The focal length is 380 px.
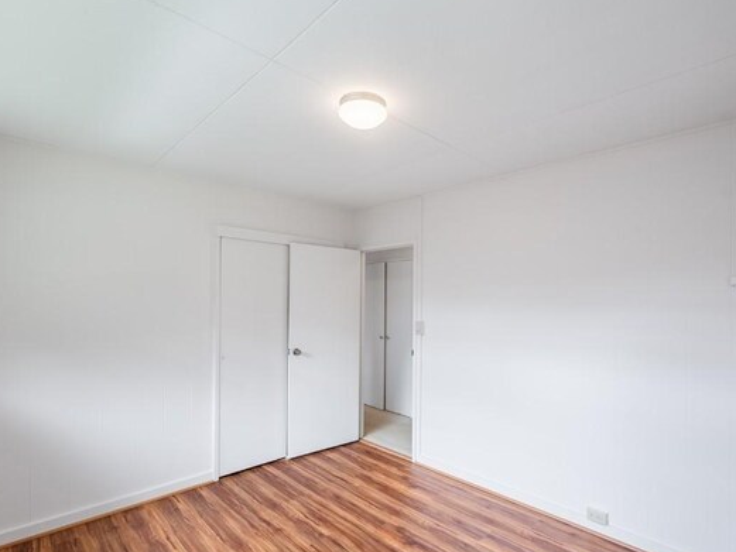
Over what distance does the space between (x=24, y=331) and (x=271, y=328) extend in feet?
5.31

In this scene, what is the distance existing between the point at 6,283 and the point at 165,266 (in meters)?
0.86

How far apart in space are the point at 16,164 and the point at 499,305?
3.31 meters

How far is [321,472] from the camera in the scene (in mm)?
3267

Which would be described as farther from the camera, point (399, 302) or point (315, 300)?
point (399, 302)

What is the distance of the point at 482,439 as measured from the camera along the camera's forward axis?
293cm

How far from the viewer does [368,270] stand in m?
5.56

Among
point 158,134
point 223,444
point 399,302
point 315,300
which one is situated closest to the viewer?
point 158,134

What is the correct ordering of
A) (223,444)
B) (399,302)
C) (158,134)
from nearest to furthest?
(158,134) < (223,444) < (399,302)

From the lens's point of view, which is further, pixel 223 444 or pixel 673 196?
pixel 223 444

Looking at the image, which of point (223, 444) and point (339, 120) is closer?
point (339, 120)

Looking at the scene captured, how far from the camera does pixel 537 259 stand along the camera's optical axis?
2.71 meters

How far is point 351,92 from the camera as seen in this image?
1896 mm

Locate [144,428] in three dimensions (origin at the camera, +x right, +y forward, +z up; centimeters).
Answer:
(-161, 289, -112)

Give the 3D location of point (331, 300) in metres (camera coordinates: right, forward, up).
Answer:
(-0.35, 3.91, -0.25)

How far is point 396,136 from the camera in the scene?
2.37 meters

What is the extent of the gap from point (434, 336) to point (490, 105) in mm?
1984

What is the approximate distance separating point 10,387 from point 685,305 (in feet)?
13.1

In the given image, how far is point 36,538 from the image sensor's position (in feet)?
7.99

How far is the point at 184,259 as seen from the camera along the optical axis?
124 inches

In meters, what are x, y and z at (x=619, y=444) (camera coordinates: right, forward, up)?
(1.57, 2.21, -1.04)

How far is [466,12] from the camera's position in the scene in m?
1.35

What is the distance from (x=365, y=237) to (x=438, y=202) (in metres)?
1.02
